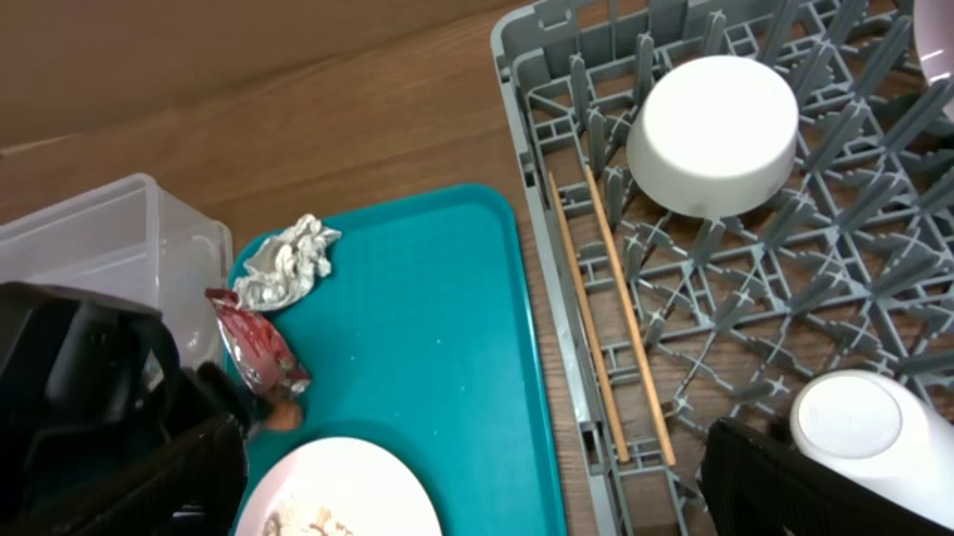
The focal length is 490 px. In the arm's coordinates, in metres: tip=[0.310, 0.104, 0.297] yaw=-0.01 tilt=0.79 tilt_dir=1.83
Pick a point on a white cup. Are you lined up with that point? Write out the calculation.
White cup: pixel (866, 429)
Going straight down, the gripper lands at: (573, 432)
Offset right in the picture ≈ 0.147 m
Offset up in the picture ≈ 0.003 m
Picture right, in the arm's axes = (cos(yaw), sin(yaw)) = (cos(-0.01), sin(-0.01)) = (1.000, -0.010)
Picture up, in the arm's axes = (-sin(yaw), cos(yaw)) = (0.010, 1.000)
Move = offset right · picture right + offset up · picture up = 0.147 · (1.000, -0.010) + 0.003 · (0.010, 1.000) = (0.147, 0.002) m
Goal = tip + move = (0.310, 0.104) + (0.147, 0.002) = (0.457, 0.106) m
Distance to move = √(0.147² + 0.002²) = 0.147 m
Lined up (within 0.02 m)? 0.147 ≥ 0.02, so no
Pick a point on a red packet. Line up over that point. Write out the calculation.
Red packet: pixel (273, 372)
Going straight down, the gripper lands at: (573, 432)
Offset right in the picture ≈ -0.257 m
Offset up in the picture ≈ 0.046 m
Picture right, in the arm's axes = (cos(yaw), sin(yaw)) = (cos(-0.01), sin(-0.01)) = (1.000, -0.010)
Picture up, in the arm's axes = (-sin(yaw), cos(yaw)) = (0.010, 1.000)
Move = offset right · picture right + offset up · picture up = -0.257 · (1.000, -0.010) + 0.046 · (0.010, 1.000) = (-0.257, 0.049) m
Goal = tip + move = (0.310, 0.104) + (-0.257, 0.049) = (0.053, 0.153) m
Distance to move = √((-0.257)² + 0.049²) = 0.262 m
Lined up before moving (within 0.02 m)? 0.262 ≥ 0.02, so no
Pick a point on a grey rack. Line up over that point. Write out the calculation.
Grey rack: pixel (793, 291)
Going straight down, the gripper lands at: (573, 432)
Offset right in the picture ≈ 0.167 m
Offset up in the picture ≈ 0.101 m
Picture right, in the arm's axes = (cos(yaw), sin(yaw)) = (cos(-0.01), sin(-0.01)) = (1.000, -0.010)
Picture up, in the arm's axes = (-sin(yaw), cos(yaw)) = (0.010, 1.000)
Move = offset right · picture right + offset up · picture up = 0.167 · (1.000, -0.010) + 0.101 · (0.010, 1.000) = (0.168, 0.099) m
Goal = tip + move = (0.310, 0.104) + (0.168, 0.099) = (0.478, 0.203) m
Distance to move = √(0.168² + 0.099²) = 0.195 m
Lined up before moving (within 0.02 m)? 0.195 ≥ 0.02, so no
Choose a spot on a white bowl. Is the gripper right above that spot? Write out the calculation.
White bowl: pixel (710, 143)
Going straight down, the gripper lands at: (573, 432)
Offset right in the picture ≈ 0.106 m
Offset up in the picture ≈ 0.186 m
Picture right, in the arm's axes = (cos(yaw), sin(yaw)) = (cos(-0.01), sin(-0.01)) = (1.000, -0.010)
Picture up, in the arm's axes = (-sin(yaw), cos(yaw)) = (0.010, 1.000)
Move = offset right · picture right + offset up · picture up = 0.106 · (1.000, -0.010) + 0.186 · (0.010, 1.000) = (0.108, 0.185) m
Goal = tip + move = (0.310, 0.104) + (0.108, 0.185) = (0.418, 0.289) m
Distance to move = √(0.108² + 0.185²) = 0.214 m
Lined up (within 0.02 m)? 0.214 ≥ 0.02, so no
